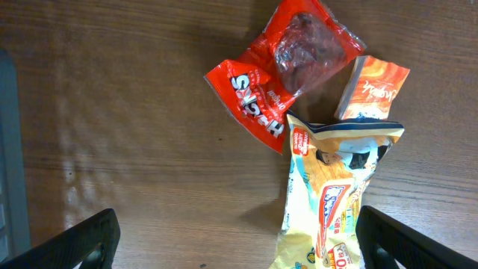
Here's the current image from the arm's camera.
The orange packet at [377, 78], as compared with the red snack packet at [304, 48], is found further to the right in the image.
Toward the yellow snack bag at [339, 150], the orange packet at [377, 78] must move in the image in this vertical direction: down.
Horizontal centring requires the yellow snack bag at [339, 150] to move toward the left.
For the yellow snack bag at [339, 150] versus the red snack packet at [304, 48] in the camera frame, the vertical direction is down.
